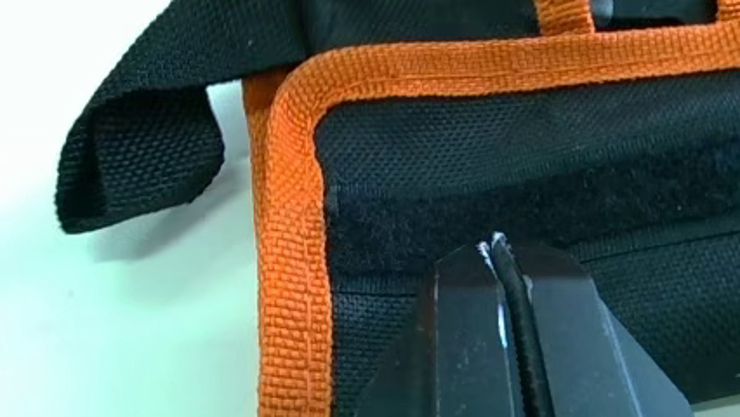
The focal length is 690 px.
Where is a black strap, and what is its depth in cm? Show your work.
Pixel: (143, 146)
Edge pixels: (120, 62), (221, 139)
Size in the image = √((221 − 120)² + (139 − 62)²) = 127 px
Real size ≈ 2.0 cm
Depth = focal length × real size / size in the image = 690 × 2.0 / 127 = 10.9 cm
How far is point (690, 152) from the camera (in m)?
0.106
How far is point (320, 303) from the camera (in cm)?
9.6
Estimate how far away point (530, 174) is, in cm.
10.8
